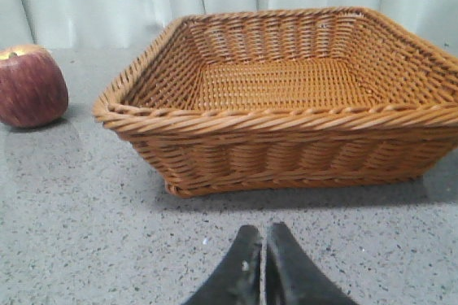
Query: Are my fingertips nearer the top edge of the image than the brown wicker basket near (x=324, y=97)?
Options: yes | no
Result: no
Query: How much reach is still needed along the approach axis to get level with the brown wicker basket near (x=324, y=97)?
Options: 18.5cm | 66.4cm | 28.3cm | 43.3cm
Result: 28.3cm
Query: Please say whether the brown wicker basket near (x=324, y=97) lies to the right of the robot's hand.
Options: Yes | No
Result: Yes
